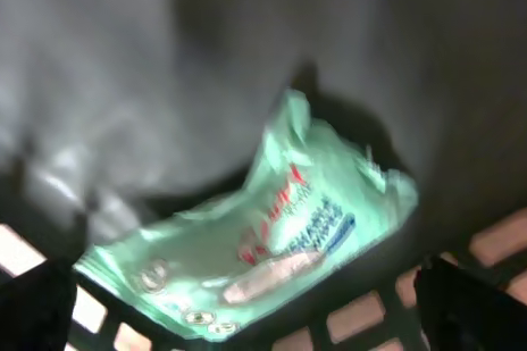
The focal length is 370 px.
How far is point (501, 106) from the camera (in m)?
0.148
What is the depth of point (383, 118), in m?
0.149
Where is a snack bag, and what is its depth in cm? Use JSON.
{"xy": [210, 267], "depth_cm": 14.0}
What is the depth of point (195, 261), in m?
0.143
